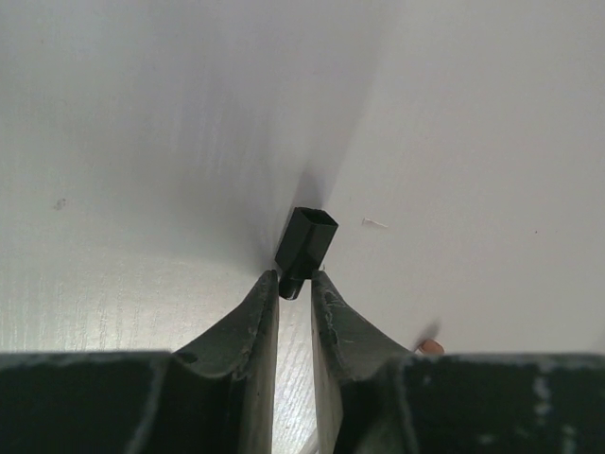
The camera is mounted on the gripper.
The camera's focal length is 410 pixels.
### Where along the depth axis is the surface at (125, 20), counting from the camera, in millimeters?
Around 98 mm.

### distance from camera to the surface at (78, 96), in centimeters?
Around 10.1 cm.

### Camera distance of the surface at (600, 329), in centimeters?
Around 28.6 cm.

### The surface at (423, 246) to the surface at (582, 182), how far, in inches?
Around 3.7 in.

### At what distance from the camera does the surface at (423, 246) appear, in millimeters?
Around 175 mm.

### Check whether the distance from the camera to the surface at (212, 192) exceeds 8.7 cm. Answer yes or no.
Yes.

